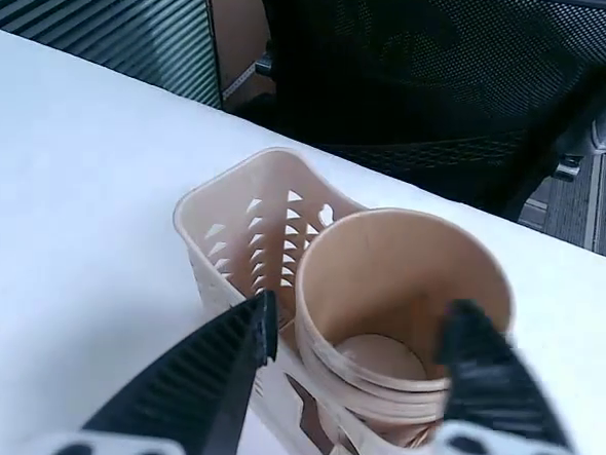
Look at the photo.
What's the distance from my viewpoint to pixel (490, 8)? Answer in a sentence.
From the lens, pixel (490, 8) is about 0.447m away.
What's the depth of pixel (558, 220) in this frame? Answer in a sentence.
The distance from the camera to pixel (558, 220) is 1.393m.
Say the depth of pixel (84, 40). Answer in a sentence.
Pixel (84, 40) has a depth from the camera of 0.867m.
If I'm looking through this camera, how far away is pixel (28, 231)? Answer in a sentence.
The estimated depth of pixel (28, 231) from the camera is 0.376m.
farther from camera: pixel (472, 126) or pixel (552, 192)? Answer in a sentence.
Depth comparison of pixel (472, 126) and pixel (552, 192): the farther is pixel (552, 192).
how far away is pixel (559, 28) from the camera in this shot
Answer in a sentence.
In this image, the depth of pixel (559, 28) is roughly 0.446m.
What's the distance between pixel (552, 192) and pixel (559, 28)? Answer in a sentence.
Between pixel (552, 192) and pixel (559, 28), the distance is 1.146m.
